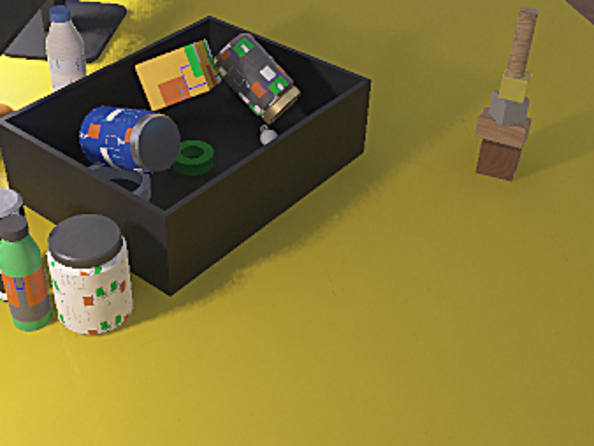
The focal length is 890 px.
Q: Can you tell how far the block at pixel <498, 160> is from the camera? Round it. Answer in a sentence.
A: I'd say 4 ft.
Q: Pixel <41, 234> is less than 2 ft from camera, true? Return a boolean.
A: false
Q: Find the depth of pixel <141, 93>. Round it. Tell me briefly.
A: Maybe 4 ft.
Q: For this image, determine the depth of the box at pixel <178, 74>. Round it. Tell me briefly.
A: About 4 ft.
Q: Which of pixel <122, 260> or pixel <18, 83> is the shorter distance from the camera? Answer in a sentence.
A: It looks like pixel <122, 260> is nearer.
